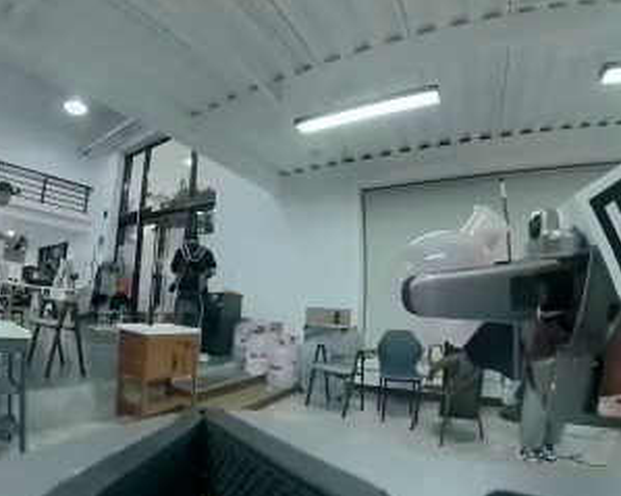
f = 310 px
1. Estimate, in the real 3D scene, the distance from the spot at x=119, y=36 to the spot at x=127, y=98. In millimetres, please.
554 millimetres.
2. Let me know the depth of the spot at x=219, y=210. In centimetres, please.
498.4 centimetres.
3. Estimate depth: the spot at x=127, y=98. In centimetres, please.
211.9 centimetres.
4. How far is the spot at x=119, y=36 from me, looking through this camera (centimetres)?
168.2 centimetres.
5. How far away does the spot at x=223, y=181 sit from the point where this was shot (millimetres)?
5022 millimetres.
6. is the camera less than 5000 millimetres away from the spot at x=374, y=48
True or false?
True.
